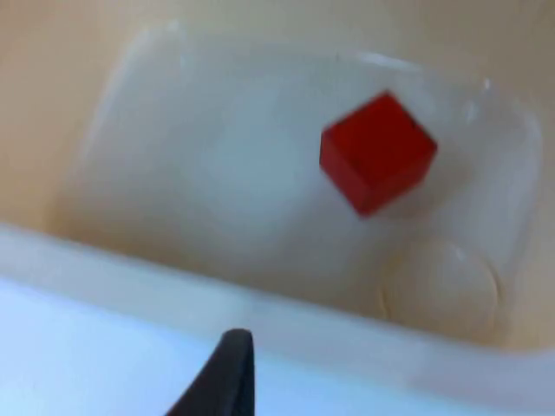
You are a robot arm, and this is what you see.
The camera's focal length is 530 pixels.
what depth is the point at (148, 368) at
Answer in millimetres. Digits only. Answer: 320
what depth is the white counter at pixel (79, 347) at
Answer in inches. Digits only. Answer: 13
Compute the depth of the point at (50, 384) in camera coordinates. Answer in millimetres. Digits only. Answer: 319
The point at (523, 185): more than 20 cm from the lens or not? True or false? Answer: true
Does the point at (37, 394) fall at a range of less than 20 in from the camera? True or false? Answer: true
